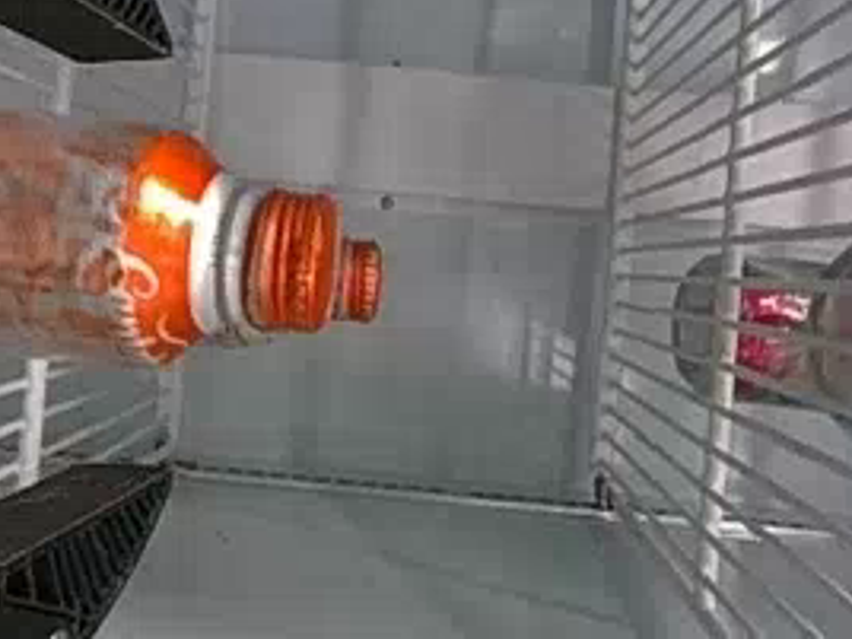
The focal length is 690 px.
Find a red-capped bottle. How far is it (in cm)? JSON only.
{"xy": [55, 236], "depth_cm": 15.9}
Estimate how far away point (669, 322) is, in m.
0.47
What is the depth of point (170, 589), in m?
0.29
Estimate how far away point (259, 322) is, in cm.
18.1
